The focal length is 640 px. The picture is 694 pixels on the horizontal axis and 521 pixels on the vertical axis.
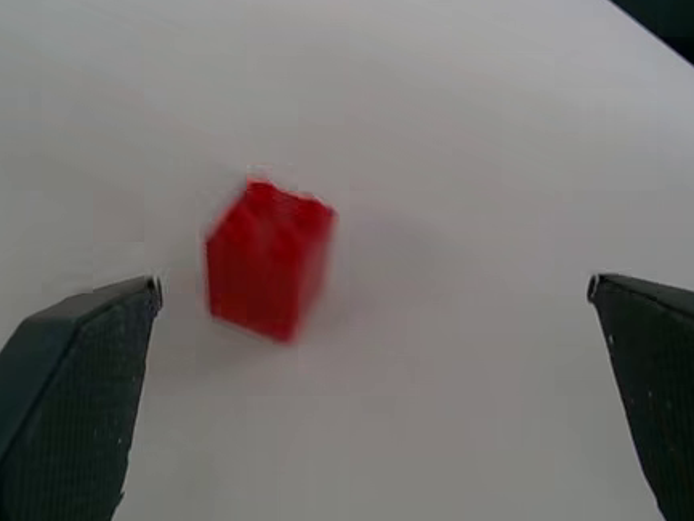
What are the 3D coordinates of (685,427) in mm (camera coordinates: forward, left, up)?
(76, -41, -20)

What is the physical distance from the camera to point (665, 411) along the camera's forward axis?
0.265 ft

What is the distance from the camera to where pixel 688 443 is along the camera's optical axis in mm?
75

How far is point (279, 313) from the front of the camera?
0.188m

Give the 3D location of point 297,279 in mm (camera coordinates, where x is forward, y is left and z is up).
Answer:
(179, 14, -5)

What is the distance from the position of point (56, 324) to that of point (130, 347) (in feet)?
0.060

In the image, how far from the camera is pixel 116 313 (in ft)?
0.275

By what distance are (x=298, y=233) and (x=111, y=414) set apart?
106mm

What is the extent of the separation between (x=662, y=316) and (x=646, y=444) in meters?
0.018

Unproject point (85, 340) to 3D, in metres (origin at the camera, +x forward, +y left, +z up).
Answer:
(0.073, 0.031, -0.009)

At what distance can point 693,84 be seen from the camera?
38.8cm

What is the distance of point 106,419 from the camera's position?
0.080m

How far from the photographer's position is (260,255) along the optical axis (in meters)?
0.177

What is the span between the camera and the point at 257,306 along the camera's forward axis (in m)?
0.190

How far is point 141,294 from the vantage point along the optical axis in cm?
9.8
